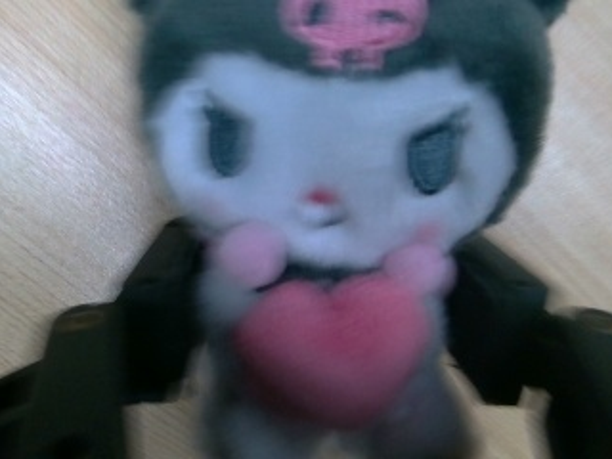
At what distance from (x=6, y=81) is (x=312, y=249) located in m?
0.085

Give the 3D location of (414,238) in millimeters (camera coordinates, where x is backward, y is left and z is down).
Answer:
(-73, -19, 1)

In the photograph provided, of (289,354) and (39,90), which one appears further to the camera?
(39,90)

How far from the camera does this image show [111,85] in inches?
3.85

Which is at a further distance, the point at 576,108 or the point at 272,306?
the point at 576,108

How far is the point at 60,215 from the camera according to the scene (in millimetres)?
102

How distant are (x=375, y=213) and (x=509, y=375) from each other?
37 millimetres

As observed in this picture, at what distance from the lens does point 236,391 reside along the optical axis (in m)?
0.075

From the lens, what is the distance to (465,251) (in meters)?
0.083

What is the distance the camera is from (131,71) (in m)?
0.098

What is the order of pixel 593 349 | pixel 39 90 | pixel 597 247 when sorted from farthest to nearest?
pixel 597 247
pixel 39 90
pixel 593 349

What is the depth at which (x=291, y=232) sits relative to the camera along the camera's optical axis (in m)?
0.071

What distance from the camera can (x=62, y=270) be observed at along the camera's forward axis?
105 millimetres

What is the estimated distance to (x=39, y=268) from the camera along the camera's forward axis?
4.10 inches

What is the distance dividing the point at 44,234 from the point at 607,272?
0.513ft

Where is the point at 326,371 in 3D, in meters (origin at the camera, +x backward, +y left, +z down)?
(-0.068, -0.003, 0.023)

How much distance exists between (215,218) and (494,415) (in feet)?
0.352

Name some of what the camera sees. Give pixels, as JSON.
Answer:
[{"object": "plush toy", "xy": [333, 163]}]
